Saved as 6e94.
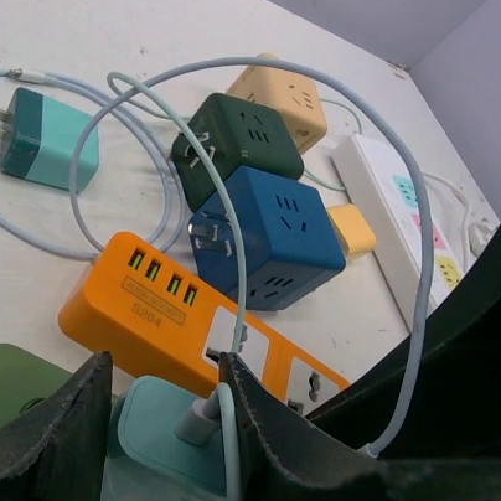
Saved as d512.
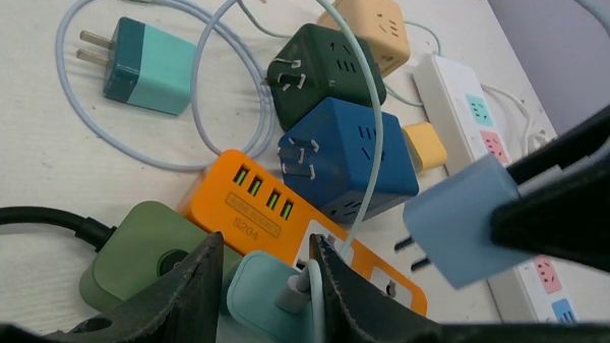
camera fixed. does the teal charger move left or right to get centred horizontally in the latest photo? right
